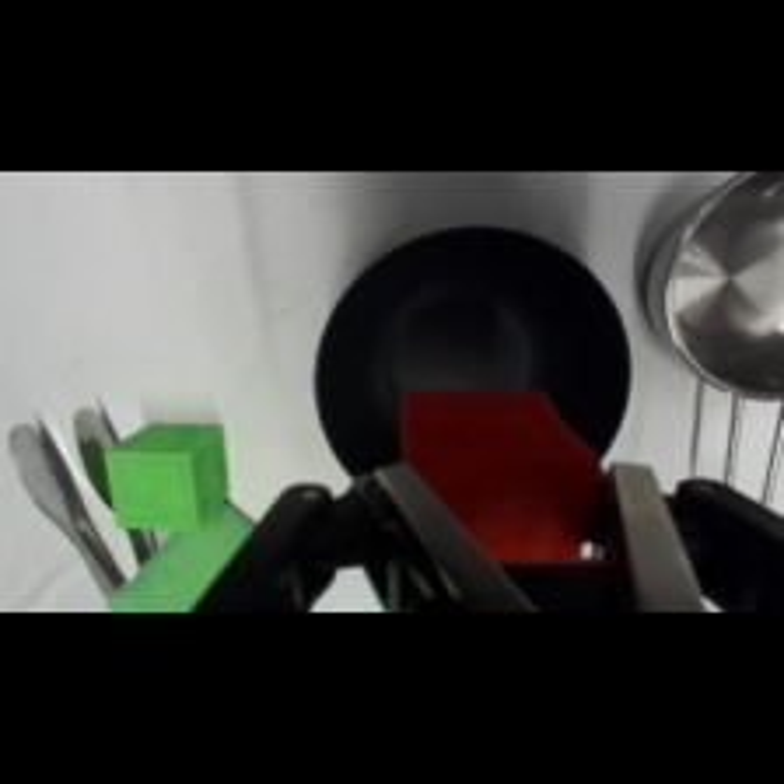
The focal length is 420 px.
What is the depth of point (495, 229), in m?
0.213
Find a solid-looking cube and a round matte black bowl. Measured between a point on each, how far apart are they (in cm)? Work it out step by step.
Solid-looking cube: pixel (166, 477), depth ≈ 27.7 cm
Round matte black bowl: pixel (463, 309), depth ≈ 28.5 cm
Difference across the image ≈ 22.6 cm
Depth difference = 28.5 - 27.7 = 0.8 cm
Straight-line distance = sqrt(difference across the image^2 + depth difference^2) = sqrt(22.6^2 + 0.8^2) = 22.6 cm
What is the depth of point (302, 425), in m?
0.317
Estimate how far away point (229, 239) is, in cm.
28.6
